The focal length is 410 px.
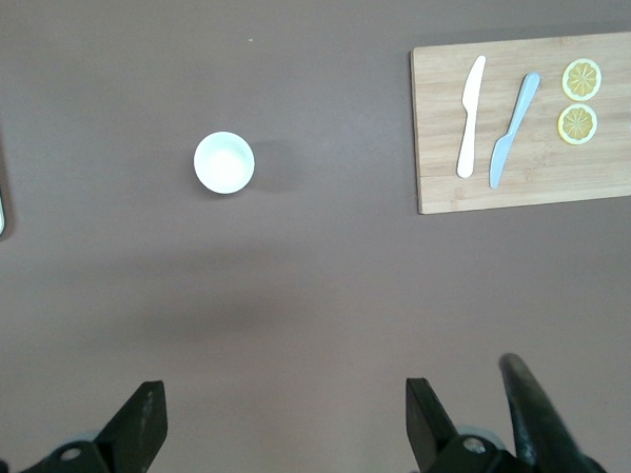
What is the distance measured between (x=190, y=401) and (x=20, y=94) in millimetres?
514

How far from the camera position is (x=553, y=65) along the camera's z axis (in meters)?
0.585

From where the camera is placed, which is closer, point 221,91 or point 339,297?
point 221,91

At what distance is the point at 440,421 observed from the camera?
0.381ft

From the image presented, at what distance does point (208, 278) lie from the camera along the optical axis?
61.2 centimetres

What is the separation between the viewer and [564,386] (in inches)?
26.07

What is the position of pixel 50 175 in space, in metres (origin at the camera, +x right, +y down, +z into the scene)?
(-0.385, -0.089, 0.582)

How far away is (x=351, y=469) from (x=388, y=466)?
0.061 meters

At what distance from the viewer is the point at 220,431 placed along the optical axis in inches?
25.30

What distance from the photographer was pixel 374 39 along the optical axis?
57.9 centimetres

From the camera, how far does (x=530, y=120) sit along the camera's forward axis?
23.32 inches

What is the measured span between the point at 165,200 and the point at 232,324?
8.31 inches

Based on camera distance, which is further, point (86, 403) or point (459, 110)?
point (86, 403)

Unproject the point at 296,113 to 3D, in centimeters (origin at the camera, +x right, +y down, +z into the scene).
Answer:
(-2.7, -17.8, 58.7)

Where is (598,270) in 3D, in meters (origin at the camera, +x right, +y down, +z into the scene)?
(0.446, 0.053, 0.639)

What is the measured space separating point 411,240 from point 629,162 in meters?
0.347

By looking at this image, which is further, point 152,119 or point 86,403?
point 86,403

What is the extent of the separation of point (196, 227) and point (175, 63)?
233mm

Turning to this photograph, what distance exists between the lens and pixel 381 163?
1.975ft

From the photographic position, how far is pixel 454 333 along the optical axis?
641 millimetres

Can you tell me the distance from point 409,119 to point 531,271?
30.3 cm
